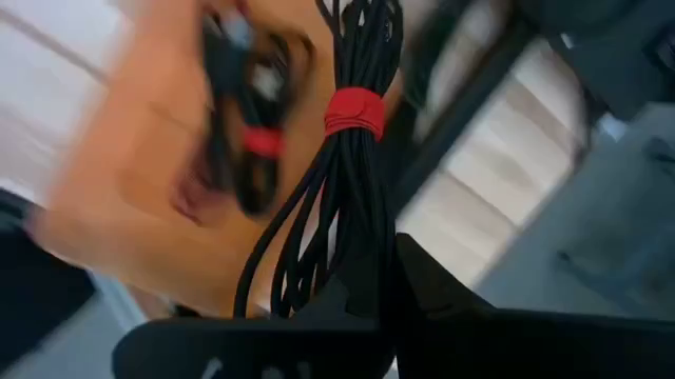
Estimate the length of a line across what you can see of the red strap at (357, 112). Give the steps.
Real span ≈ 1.8 cm
Endpoints: (327, 110), (383, 115)
Span in the image = sqrt((383 - 327)^2 + (115 - 110)^2) = 56 px
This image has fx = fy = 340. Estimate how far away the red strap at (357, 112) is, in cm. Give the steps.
Depth = focal length * real span / span in the image = 340 * 1.8 / 56 = 10.9 cm
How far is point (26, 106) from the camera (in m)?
0.243
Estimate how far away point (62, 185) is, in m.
0.260
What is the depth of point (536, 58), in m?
0.273
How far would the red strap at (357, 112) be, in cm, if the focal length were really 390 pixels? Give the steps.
Depth = focal length * real span / span in the image = 390 * 1.8 / 56 = 12.5 cm
